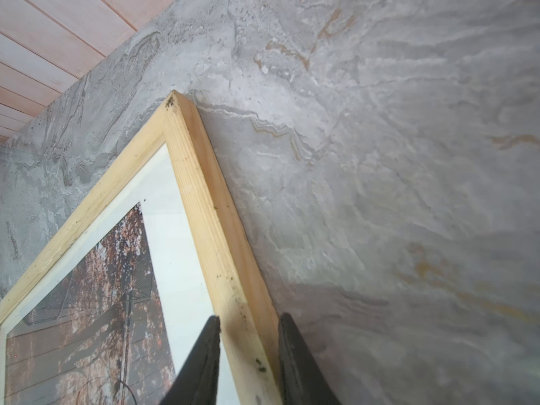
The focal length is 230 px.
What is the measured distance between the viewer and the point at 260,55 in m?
0.139

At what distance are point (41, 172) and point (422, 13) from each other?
459mm

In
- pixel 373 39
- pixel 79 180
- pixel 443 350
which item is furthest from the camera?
pixel 79 180

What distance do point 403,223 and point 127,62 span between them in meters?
0.281

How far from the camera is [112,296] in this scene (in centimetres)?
16.7

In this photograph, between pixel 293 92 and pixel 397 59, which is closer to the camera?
pixel 397 59

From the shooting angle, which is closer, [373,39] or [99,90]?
[373,39]

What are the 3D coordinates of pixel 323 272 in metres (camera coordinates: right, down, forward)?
(0.023, 0.029, 0.105)

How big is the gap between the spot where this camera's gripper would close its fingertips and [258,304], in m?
0.011

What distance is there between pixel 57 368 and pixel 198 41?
0.990 feet

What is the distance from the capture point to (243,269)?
0.107 m

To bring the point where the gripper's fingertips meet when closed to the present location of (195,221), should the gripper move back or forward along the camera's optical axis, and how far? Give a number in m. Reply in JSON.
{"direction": "forward", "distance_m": 0.028}

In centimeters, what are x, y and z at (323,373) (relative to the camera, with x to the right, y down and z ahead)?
(2.2, 6.8, 9.9)

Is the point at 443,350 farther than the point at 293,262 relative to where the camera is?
No

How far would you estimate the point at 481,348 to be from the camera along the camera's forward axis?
0.080 m

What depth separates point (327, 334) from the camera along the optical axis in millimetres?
101

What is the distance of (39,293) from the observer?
234mm

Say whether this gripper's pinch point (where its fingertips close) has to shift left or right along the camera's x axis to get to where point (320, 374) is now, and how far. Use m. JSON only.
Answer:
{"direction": "right", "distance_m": 0.024}

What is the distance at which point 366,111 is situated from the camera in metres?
0.106

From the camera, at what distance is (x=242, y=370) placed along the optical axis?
0.097m

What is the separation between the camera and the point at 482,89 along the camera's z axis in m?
0.089

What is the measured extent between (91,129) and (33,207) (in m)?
0.183

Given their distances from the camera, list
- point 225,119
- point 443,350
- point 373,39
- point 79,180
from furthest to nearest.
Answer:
point 79,180 > point 225,119 > point 373,39 > point 443,350

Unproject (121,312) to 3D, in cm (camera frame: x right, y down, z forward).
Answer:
(-11.2, 7.7, 16.0)

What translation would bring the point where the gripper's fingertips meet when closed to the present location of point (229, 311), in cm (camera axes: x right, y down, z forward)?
(-0.8, -0.2, 0.8)

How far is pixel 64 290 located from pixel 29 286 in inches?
3.44

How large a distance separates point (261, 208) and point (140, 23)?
23.7 cm
